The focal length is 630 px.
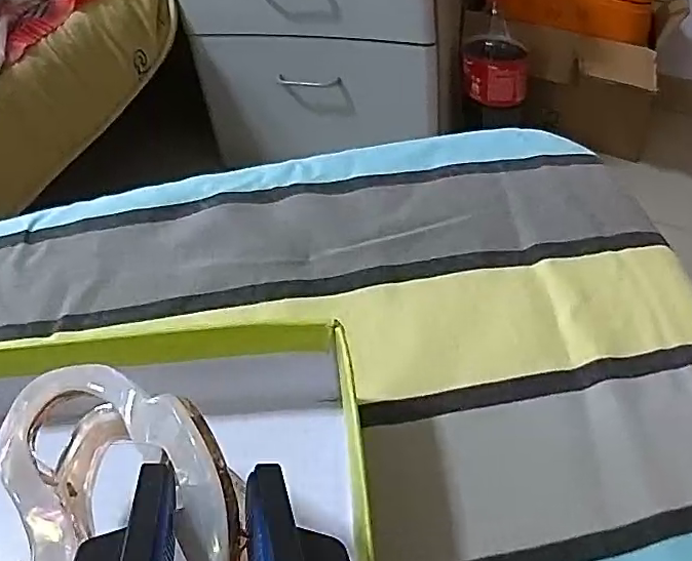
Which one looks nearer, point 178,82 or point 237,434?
point 237,434

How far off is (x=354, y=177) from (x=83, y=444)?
0.513 feet

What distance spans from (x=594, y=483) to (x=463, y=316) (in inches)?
2.68

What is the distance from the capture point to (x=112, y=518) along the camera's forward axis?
0.508ft

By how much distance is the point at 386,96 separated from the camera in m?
0.890

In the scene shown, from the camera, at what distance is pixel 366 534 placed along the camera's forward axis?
0.122 m

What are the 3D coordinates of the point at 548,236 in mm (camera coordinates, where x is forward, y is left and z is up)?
(223, -75, 17)

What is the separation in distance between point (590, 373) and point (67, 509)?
0.493ft

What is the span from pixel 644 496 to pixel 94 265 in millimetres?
204

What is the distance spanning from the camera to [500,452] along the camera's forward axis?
16.8cm

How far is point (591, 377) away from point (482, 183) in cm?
9.4

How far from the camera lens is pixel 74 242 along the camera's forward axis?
23.6 cm

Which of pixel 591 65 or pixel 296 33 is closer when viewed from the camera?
pixel 296 33

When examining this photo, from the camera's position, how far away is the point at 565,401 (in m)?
0.177

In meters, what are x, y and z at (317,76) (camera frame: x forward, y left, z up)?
(0.895, 0.032, 0.298)

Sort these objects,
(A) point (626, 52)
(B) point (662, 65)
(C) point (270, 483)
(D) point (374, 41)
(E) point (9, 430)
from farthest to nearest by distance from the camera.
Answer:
(B) point (662, 65), (A) point (626, 52), (D) point (374, 41), (E) point (9, 430), (C) point (270, 483)

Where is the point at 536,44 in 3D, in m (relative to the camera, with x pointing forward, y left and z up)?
(0.925, -0.315, 0.369)

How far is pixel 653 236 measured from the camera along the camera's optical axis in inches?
8.70

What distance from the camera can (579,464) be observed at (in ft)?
0.535

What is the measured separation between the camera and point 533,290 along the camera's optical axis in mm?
206

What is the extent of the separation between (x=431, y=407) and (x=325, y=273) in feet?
0.206

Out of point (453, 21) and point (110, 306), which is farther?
point (453, 21)

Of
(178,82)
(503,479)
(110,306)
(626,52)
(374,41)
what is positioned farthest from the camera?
(178,82)
